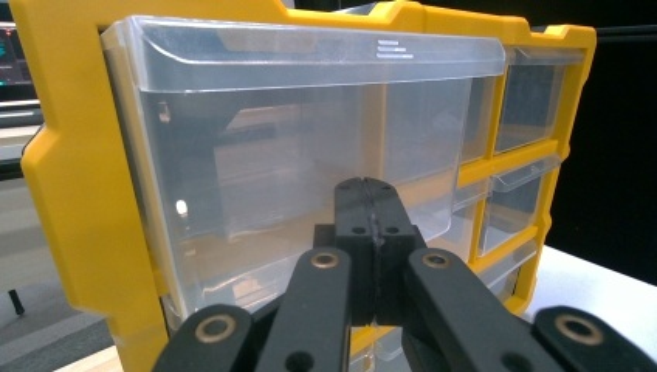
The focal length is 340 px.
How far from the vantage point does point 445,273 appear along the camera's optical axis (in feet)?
0.228

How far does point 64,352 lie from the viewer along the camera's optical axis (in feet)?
3.800

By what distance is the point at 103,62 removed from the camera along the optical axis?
0.090m

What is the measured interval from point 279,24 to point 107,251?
0.319ft

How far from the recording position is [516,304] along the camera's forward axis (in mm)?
388

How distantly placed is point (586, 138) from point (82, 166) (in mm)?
1254

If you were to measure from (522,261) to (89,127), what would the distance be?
0.379 metres

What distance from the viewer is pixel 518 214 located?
0.329m

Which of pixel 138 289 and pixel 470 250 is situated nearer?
pixel 138 289

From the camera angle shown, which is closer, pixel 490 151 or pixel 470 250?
pixel 490 151

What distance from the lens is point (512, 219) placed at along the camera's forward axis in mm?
323

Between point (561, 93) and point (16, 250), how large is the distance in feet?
4.829

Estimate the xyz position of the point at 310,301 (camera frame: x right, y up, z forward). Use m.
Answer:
(-0.003, -0.021, 0.061)

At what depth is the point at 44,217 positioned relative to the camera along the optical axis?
9.6 cm

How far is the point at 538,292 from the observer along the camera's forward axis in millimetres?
441

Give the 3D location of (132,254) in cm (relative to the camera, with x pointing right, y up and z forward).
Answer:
(-6.5, -2.3, 11.0)

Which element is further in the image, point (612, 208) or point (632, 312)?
point (612, 208)
